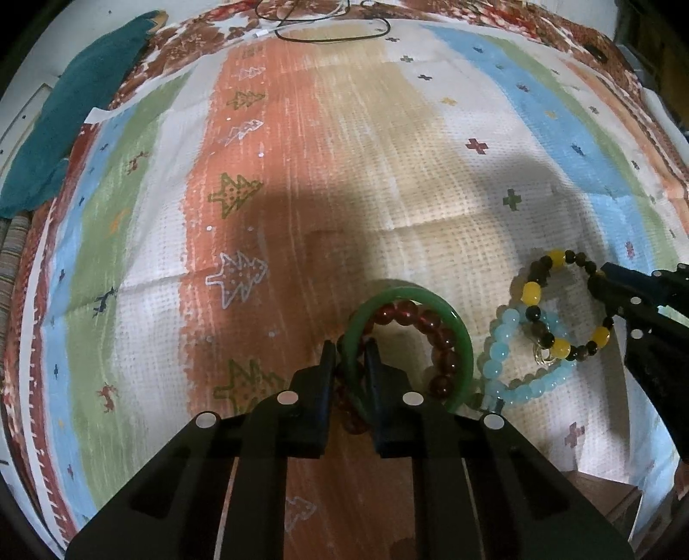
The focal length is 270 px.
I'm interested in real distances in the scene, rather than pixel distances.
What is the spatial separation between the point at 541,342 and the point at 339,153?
182 millimetres

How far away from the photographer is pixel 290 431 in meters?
0.065

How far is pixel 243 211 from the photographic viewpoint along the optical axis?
6.42 inches

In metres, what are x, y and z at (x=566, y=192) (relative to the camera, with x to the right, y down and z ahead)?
(0.177, -0.074, 0.152)

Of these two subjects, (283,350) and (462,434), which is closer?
(462,434)

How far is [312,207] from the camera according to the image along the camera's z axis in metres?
0.162

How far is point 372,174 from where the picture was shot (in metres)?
0.168

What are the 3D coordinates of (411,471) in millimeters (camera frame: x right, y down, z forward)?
(33, 99, 112)

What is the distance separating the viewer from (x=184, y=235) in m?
0.159

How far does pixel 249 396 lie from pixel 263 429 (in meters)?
0.074

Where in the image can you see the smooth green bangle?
(413, 297)

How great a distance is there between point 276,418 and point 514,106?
322 millimetres

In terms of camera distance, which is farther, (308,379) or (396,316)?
(396,316)

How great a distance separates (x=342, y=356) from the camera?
0.380 ft

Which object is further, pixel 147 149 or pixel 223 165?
pixel 147 149

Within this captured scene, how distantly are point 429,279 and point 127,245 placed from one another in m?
0.235

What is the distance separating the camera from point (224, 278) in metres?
0.148

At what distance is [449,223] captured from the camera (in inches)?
6.01
